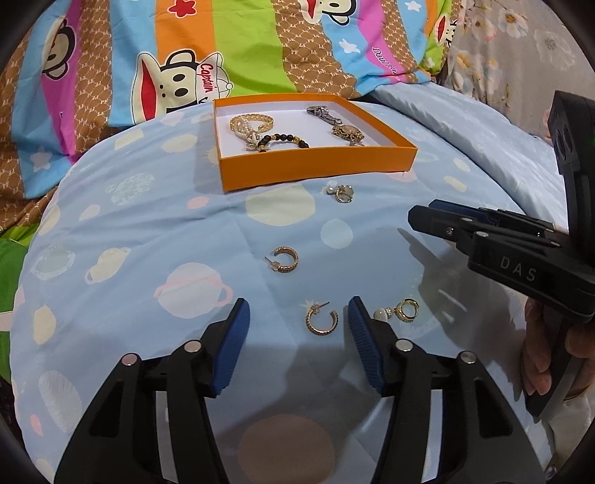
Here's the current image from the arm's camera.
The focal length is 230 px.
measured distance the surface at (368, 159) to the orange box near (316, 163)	56mm
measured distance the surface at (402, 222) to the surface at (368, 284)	71mm
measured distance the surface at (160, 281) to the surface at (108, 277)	48mm
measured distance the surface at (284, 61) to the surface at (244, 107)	226mm
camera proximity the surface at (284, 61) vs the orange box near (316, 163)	the orange box near (316, 163)
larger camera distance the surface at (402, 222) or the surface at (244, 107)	the surface at (244, 107)
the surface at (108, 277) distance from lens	122mm
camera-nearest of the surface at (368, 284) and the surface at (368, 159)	the surface at (368, 284)
